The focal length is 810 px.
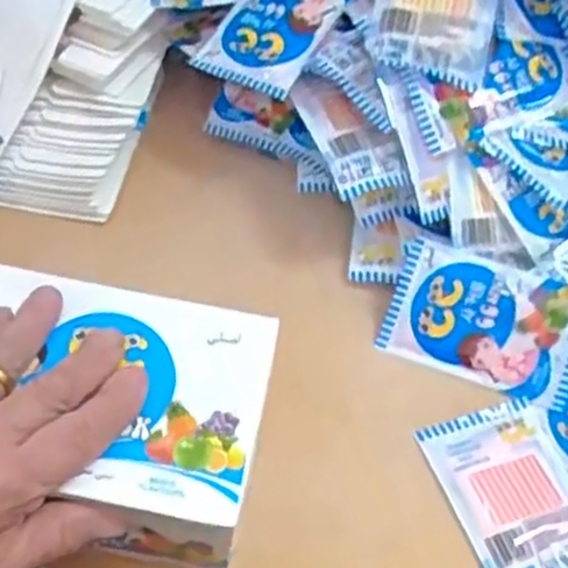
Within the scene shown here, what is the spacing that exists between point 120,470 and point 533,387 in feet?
0.77

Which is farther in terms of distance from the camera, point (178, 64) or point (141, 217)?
point (178, 64)

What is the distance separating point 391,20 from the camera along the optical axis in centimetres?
46.3

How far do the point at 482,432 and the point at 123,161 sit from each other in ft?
0.86

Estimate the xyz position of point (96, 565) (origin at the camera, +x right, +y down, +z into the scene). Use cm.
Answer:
(-8.7, 13.0, 35.7)

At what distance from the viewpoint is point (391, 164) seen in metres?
0.46

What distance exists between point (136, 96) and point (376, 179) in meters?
0.17

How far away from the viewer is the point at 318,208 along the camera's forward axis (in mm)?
505

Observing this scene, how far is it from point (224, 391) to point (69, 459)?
0.241 feet

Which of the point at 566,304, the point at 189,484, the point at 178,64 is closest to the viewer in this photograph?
the point at 189,484

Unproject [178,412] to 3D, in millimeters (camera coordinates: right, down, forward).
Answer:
(-45, 55, 340)

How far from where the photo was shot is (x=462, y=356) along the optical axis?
0.45 m

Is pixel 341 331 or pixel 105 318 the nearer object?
pixel 105 318

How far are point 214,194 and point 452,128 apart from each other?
0.15 m

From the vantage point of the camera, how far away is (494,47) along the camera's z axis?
1.532 ft

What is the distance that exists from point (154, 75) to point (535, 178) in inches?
9.66

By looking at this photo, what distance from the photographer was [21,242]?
475 mm

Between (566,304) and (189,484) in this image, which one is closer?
(189,484)

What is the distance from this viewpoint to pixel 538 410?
43.9 centimetres

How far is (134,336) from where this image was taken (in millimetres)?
359

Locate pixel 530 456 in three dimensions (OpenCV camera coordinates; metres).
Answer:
(0.126, 0.090, 0.421)

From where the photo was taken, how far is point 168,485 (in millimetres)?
322

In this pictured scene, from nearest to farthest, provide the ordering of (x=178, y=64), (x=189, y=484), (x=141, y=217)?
(x=189, y=484) → (x=141, y=217) → (x=178, y=64)
